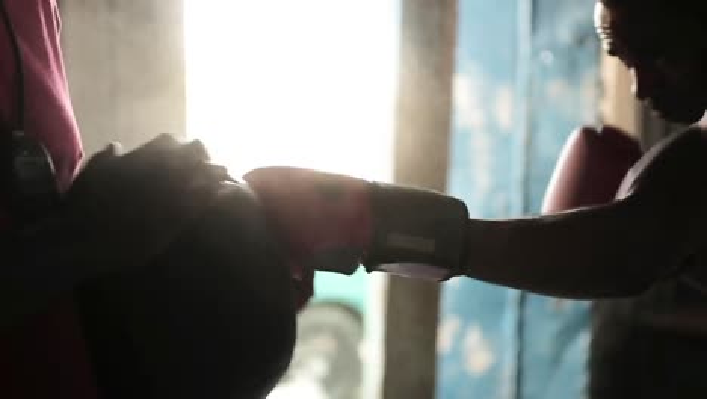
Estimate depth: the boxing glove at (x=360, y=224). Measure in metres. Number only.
1.794
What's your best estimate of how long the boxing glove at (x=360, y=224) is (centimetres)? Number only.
27.0
